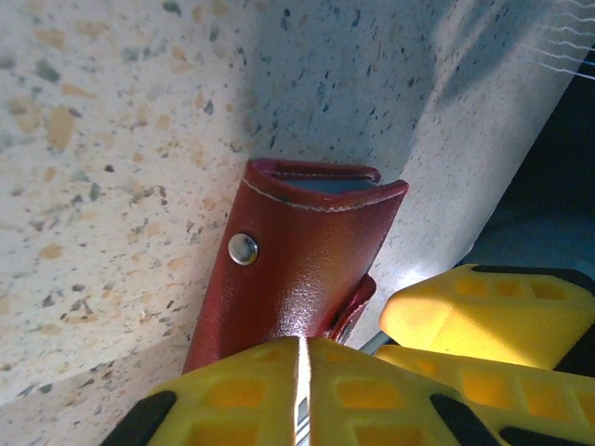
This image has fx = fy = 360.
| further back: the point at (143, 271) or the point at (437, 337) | The point at (437, 337). |
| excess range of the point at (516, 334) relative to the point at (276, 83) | 41 mm. |
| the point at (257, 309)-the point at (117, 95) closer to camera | The point at (117, 95). |
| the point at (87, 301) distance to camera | 66 mm. |
